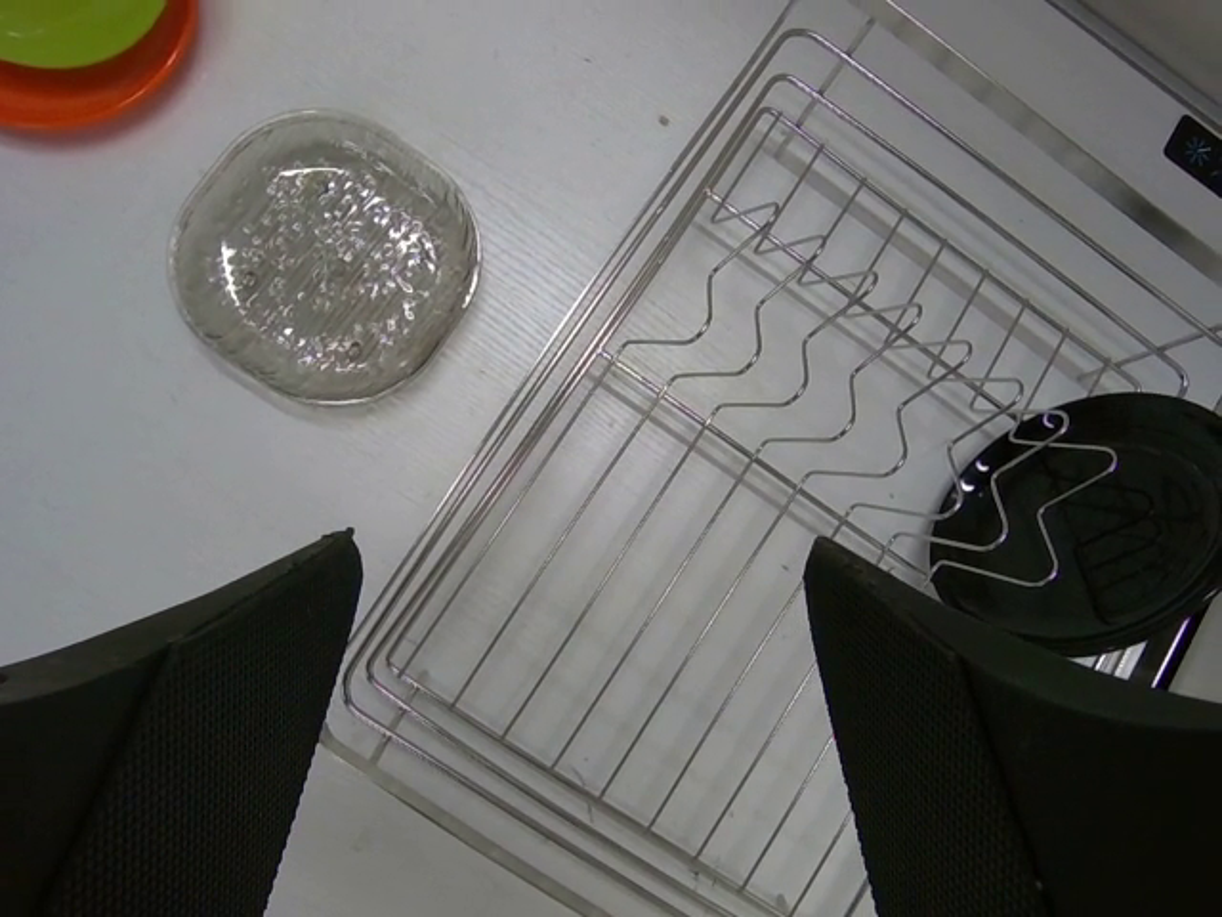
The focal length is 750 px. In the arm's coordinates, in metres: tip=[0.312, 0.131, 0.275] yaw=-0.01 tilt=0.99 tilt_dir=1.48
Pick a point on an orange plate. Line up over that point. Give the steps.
Orange plate: at (41, 100)
Where the gripper would land: (537, 545)
Offset right in the image ≈ -0.257 m
Offset up in the image ≈ 0.222 m
Image right, in the arm's axes = (cos(yaw), sin(yaw)) = (cos(-0.01), sin(-0.01)) = (1.000, -0.010)
Image up, in the arm's axes = (-sin(yaw), cos(yaw)) = (0.010, 1.000)
Move = offset right × image right + offset up × image up = -0.257 × (1.000, -0.010) + 0.222 × (0.010, 1.000) = (-0.255, 0.225) m
New position = tip + move = (0.312, 0.131) + (-0.255, 0.225) = (0.057, 0.356) m
Length of the move = √((-0.255)² + 0.225²) = 0.340 m
Already lined up (within 0.02 m)? 0.340 ≥ 0.02, so no
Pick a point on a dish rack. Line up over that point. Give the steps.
Dish rack: at (829, 310)
Where the gripper would land: (537, 545)
Offset right in the image ≈ 0.168 m
Offset up in the image ≈ 0.138 m
Image right, in the arm's axes = (cos(yaw), sin(yaw)) = (cos(-0.01), sin(-0.01)) = (1.000, -0.010)
Image up, in the arm's axes = (-sin(yaw), cos(yaw)) = (0.010, 1.000)
Move = offset right × image right + offset up × image up = 0.168 × (1.000, -0.010) + 0.138 × (0.010, 1.000) = (0.169, 0.136) m
New position = tip + move = (0.312, 0.131) + (0.169, 0.136) = (0.481, 0.267) m
Length of the move = √(0.169² + 0.136²) = 0.217 m
Already lined up (within 0.02 m)? 0.217 ≥ 0.02, so no
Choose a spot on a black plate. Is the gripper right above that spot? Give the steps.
Black plate: at (1135, 535)
Where the gripper would land: (537, 545)
Offset right in the image ≈ 0.268 m
Offset up in the image ≈ 0.007 m
Image right, in the arm's axes = (cos(yaw), sin(yaw)) = (cos(-0.01), sin(-0.01)) = (1.000, -0.010)
Image up, in the arm's axes = (-sin(yaw), cos(yaw)) = (0.010, 1.000)
Move = offset right × image right + offset up × image up = 0.268 × (1.000, -0.010) + 0.007 × (0.010, 1.000) = (0.268, 0.004) m
New position = tip + move = (0.312, 0.131) + (0.268, 0.004) = (0.580, 0.135) m
Length of the move = √(0.268² + 0.004²) = 0.268 m
Lined up (within 0.02 m)? 0.268 ≥ 0.02, so no
